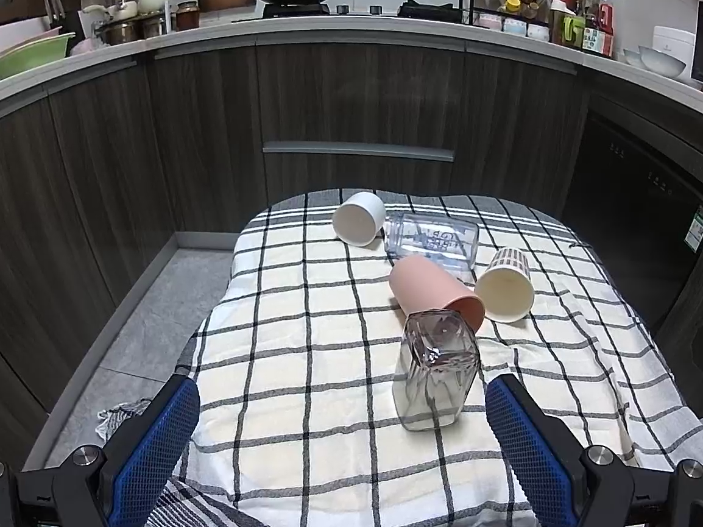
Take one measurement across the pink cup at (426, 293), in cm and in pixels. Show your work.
Real size ≈ 12.0 cm
Endpoints: (391, 271), (480, 327)
Apparent size = √((480 − 391)² + (327 − 271)²) = 105 px
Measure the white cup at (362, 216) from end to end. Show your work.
Real size ≈ 8.4 cm
Endpoints: (340, 239), (380, 199)
Apparent size = √((380 − 340)² + (239 − 199)²) = 57 px
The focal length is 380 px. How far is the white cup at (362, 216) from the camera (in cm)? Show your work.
Distance = focal length × real size ÷ apparent size = 380 × 8.4 ÷ 57 = 56.0 cm
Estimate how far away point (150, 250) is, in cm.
119.6
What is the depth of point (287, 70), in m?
0.97
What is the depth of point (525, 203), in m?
1.14
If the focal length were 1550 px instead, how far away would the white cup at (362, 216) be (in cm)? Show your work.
Distance = focal length × real size ÷ apparent size = 1550 × 8.4 ÷ 57 = 228.4 cm
